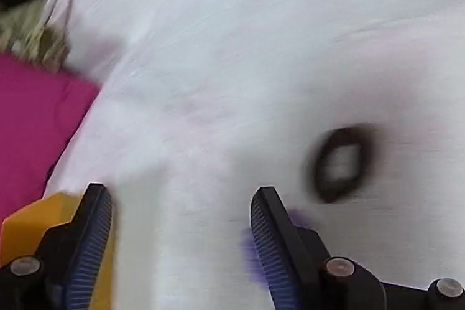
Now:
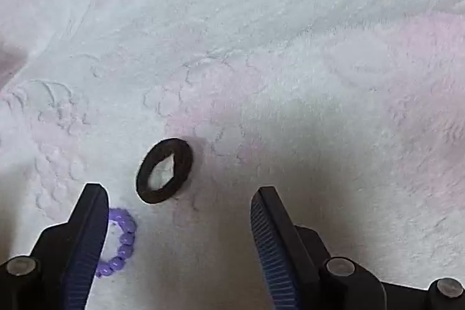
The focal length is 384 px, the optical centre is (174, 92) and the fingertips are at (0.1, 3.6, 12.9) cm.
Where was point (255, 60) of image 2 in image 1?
[417, 32]
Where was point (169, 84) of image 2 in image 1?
[323, 63]
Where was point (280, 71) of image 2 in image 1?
[450, 44]
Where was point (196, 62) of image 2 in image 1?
[349, 36]
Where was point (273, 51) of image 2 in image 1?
[436, 21]
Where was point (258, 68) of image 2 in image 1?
[422, 41]
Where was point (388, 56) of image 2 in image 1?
out of view
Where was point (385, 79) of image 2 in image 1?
out of view
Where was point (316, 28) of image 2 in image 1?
out of view
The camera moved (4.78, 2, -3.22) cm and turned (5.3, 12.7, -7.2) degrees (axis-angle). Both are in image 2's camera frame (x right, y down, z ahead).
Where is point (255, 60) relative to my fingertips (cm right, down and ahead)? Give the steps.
Same point in image 1: (417, 32)
Lens distortion: too large to triangulate
Depth by eye ~ 25.3 cm
Right of the camera = (x - centre x) * depth / focal length = (255 - 174) * 25.3 / 384 = 5.3 cm
Down from the camera = (y - centre y) * depth / focal length = (60 - 92) * 25.3 / 384 = -2.1 cm
From the fingertips = (right, down, depth) - fingertips = (5.3, -2.1, 25.3) - (0.1, 3.6, 12.9) = (5.2, -5.7, 12.4) cm
If I closed now, would that point be between the fingertips? no
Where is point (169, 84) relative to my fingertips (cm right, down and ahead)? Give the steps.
Same point in image 1: (323, 63)
Lens distortion: too large to triangulate
Depth by eye ~ 29.6 cm
Right of the camera = (x - centre x) * depth / focal length = (169 - 174) * 29.6 / 384 = -0.4 cm
Down from the camera = (y - centre y) * depth / focal length = (84 - 92) * 29.6 / 384 = -0.6 cm
From the fingertips = (right, down, depth) - fingertips = (-0.4, -0.6, 29.6) - (0.1, 3.6, 12.9) = (-0.5, -4.2, 16.7) cm
If I closed now, would that point be between the fingertips? no
